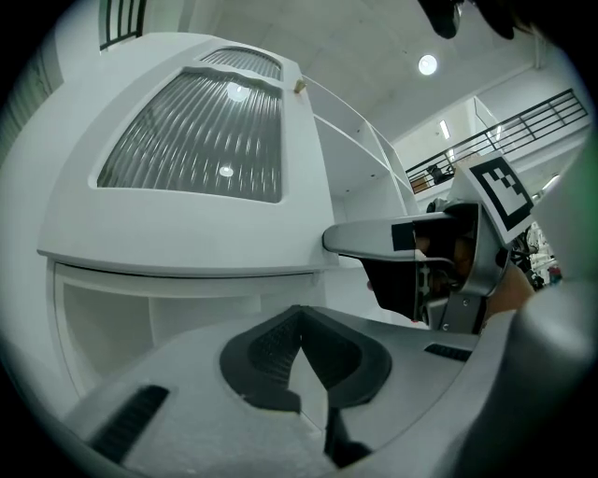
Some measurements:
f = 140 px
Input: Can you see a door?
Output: yes
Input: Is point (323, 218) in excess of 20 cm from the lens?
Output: no
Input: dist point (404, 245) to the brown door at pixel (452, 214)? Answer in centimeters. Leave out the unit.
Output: no brown door in this image
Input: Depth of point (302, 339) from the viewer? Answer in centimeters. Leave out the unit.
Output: 9.8
